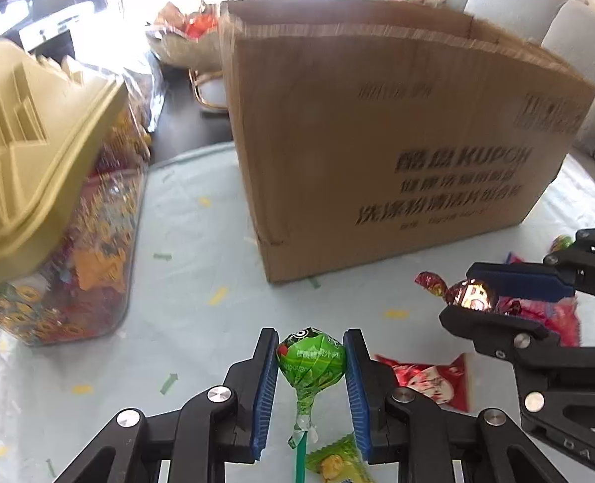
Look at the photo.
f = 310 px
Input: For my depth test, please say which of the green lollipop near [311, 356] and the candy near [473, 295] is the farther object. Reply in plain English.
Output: The candy, by depth.
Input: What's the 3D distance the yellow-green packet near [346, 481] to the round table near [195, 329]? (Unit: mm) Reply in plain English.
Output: Around 123 mm.
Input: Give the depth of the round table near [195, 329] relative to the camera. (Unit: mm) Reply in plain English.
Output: 176 mm or so.
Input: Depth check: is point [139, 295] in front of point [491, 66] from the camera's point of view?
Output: No.
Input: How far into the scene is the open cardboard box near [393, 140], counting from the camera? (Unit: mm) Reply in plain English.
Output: About 122 mm.
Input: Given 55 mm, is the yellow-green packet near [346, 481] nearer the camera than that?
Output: No.
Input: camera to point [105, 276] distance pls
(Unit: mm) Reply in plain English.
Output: I'd estimate 166 mm.
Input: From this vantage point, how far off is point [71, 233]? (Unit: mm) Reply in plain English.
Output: It's about 142 mm away.
